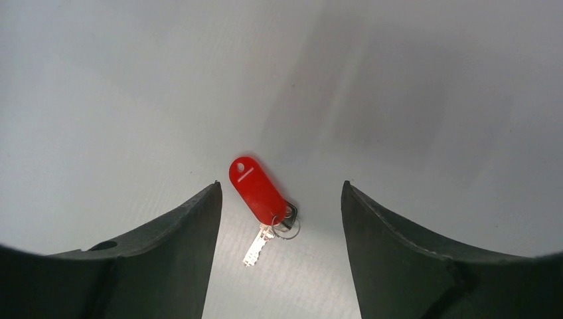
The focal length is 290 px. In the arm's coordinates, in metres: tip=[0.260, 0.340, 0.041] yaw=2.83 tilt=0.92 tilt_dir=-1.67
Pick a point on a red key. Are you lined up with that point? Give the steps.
Red key: at (257, 189)
Where the gripper would land if lowered vertically: (294, 186)
Gap right in the picture ≈ -0.022 m
Gap up in the picture ≈ -0.002 m
Picture right, in the arm's axes = (cos(yaw), sin(yaw)) = (cos(2.83), sin(2.83)) = (-0.952, 0.307)
Picture up, in the arm's axes = (-sin(yaw), cos(yaw)) = (-0.307, -0.952)
Move = gap right * picture right + gap up * picture up = -0.022 * (-0.952, 0.307) + (-0.002) * (-0.307, -0.952) = (0.022, -0.005) m
New position = tip + move = (0.260, 0.340) + (0.022, -0.005) = (0.282, 0.335) m
Length of the move = sqrt(0.022^2 + (-0.005)^2) = 0.023 m
Lined up (within 0.02 m)? 0.023 >= 0.02, so no
